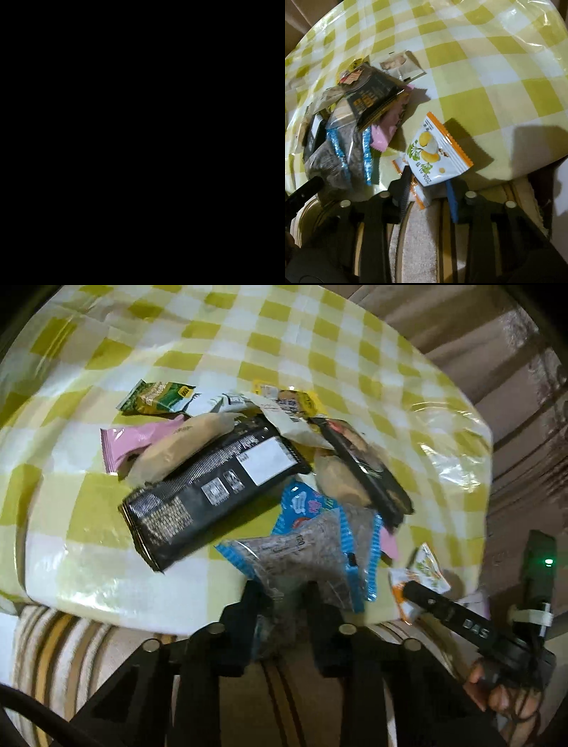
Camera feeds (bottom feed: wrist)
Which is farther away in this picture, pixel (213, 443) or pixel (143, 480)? pixel (213, 443)
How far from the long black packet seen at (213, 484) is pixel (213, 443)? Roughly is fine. 3cm
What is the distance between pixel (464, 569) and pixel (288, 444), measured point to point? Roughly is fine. 36cm
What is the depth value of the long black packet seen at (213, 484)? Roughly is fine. 13cm
